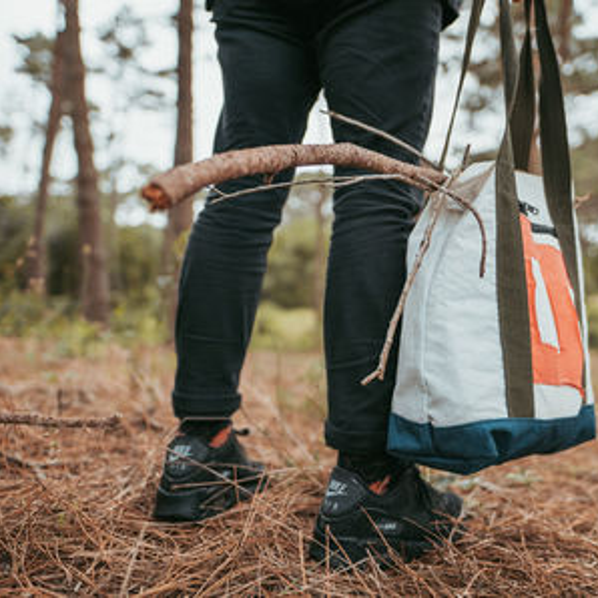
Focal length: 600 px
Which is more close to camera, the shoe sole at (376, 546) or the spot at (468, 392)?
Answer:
The spot at (468, 392).
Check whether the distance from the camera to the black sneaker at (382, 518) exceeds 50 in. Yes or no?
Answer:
No
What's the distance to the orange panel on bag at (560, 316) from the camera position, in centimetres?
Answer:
The orange panel on bag at (560, 316) sits about 87.1 cm away.
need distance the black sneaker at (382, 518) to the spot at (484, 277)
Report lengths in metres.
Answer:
They're about 0.389 m apart.
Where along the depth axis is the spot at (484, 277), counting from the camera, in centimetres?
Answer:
Looks like 81.3 cm.
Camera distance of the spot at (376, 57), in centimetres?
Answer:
It's about 89.4 cm away.
